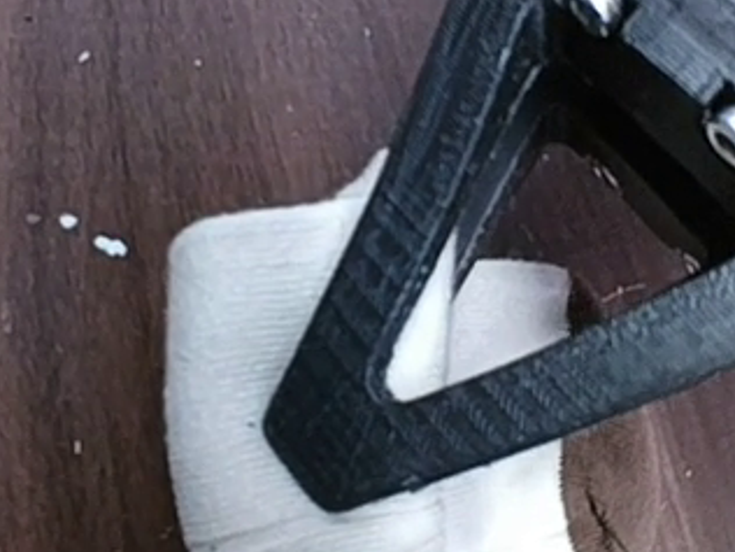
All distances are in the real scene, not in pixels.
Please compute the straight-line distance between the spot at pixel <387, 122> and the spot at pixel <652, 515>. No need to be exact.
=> 10cm.
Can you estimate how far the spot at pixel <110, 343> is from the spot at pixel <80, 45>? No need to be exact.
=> 5cm.
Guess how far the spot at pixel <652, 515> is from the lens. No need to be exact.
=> 16cm.
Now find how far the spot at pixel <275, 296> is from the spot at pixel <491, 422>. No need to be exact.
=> 3cm.
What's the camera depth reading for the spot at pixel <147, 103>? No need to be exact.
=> 12cm.
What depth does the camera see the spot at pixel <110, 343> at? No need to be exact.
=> 10cm.
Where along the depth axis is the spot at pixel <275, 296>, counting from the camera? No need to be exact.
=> 10cm.
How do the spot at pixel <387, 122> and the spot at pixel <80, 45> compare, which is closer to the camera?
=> The spot at pixel <80, 45>.
